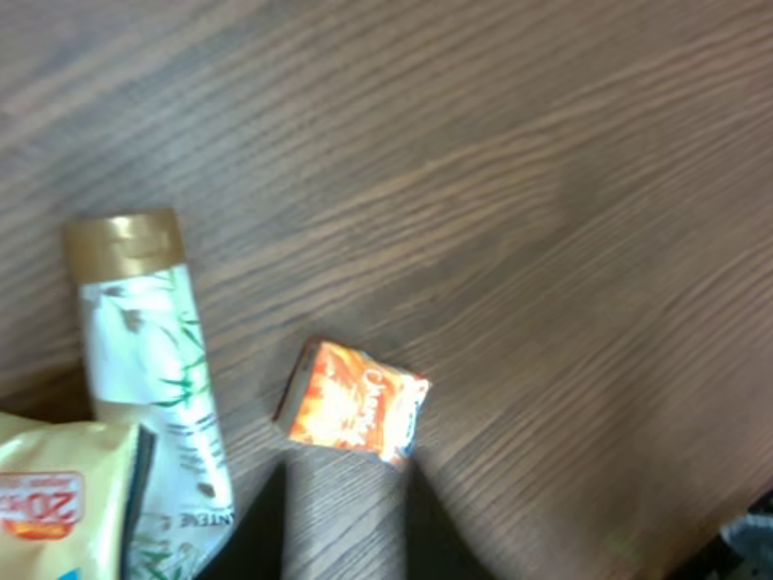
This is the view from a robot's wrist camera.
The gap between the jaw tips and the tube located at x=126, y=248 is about 0.153 m.
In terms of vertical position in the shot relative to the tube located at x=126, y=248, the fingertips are further down.
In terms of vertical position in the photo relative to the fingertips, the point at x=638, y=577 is further down.
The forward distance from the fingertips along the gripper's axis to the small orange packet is 0.145 m.
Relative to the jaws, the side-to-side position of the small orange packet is 0.010 m to the right.
